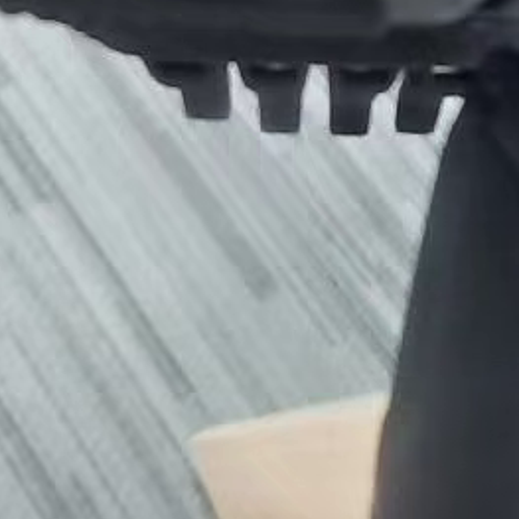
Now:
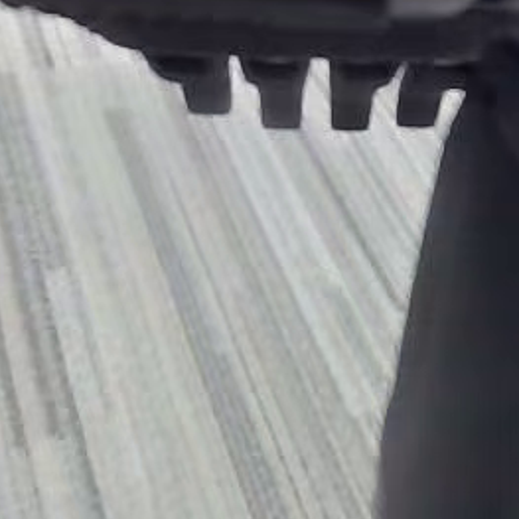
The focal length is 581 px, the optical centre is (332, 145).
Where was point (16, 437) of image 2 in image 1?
[14, 207]
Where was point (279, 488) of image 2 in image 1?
[225, 212]
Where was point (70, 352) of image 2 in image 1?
[37, 145]
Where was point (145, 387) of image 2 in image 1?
[105, 161]
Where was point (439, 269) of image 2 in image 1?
on the gripper
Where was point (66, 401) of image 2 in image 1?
[45, 179]
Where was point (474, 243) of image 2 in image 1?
on the gripper
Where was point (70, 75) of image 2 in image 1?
out of view
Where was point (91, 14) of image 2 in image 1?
on the gripper
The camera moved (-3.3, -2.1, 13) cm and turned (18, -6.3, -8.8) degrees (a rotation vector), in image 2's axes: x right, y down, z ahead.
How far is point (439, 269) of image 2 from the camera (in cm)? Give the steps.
Match in image 1: it moves with the camera, so can't triangulate
Estimated depth: about 6.7 cm
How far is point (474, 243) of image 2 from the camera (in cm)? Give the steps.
Match in image 1: it moves with the camera, so can't triangulate
Estimated depth: about 6.2 cm
